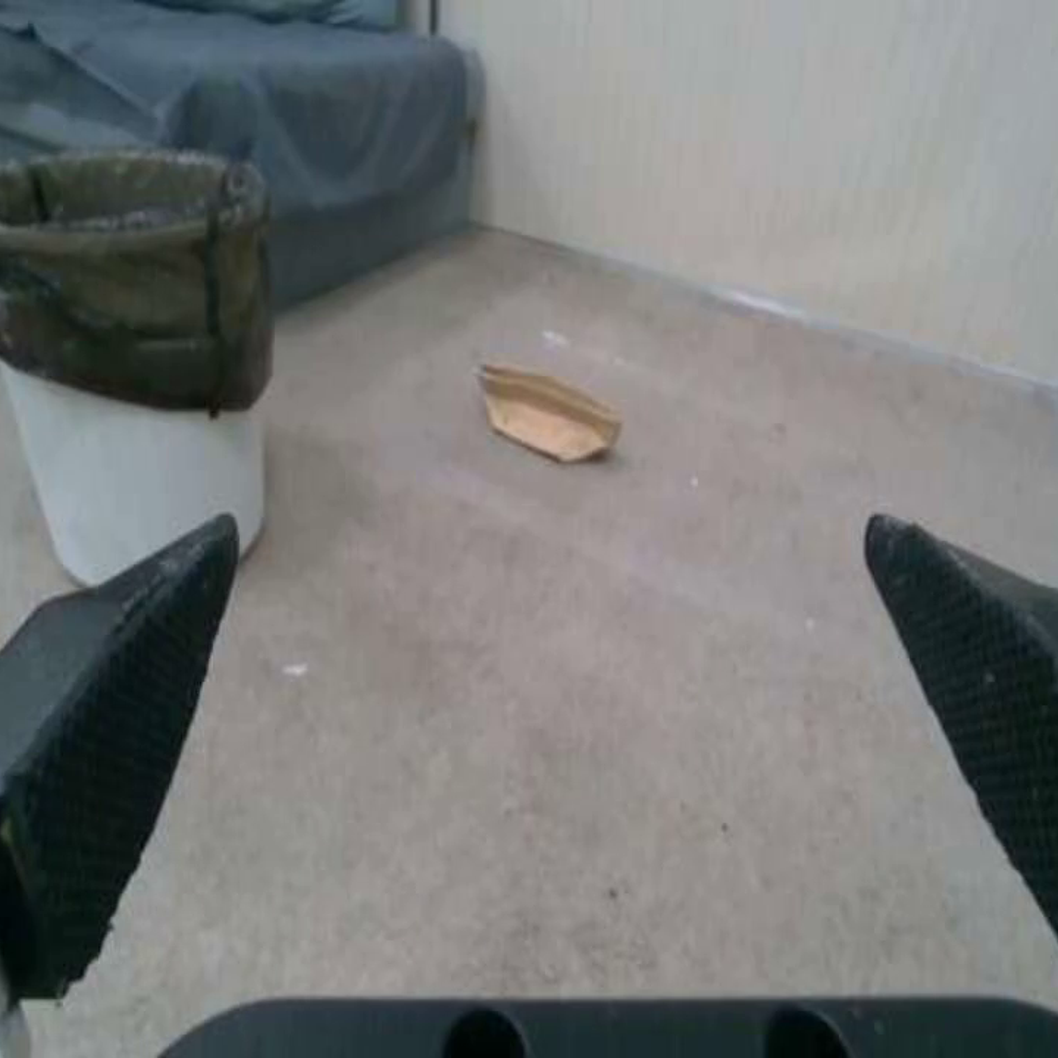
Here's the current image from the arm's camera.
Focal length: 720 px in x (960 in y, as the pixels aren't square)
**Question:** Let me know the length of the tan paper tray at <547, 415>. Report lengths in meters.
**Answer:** 0.192 m.

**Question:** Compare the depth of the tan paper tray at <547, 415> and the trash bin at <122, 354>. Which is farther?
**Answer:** The tan paper tray.

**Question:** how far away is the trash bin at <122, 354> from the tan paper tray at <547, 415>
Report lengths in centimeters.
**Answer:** 53.3 cm.

